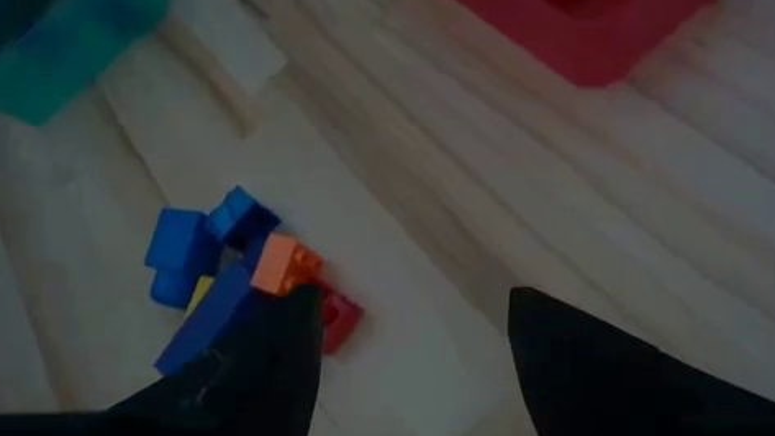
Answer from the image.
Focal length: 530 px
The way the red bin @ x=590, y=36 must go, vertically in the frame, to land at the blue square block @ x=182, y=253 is down.
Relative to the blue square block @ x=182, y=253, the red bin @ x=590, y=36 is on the right in the image.
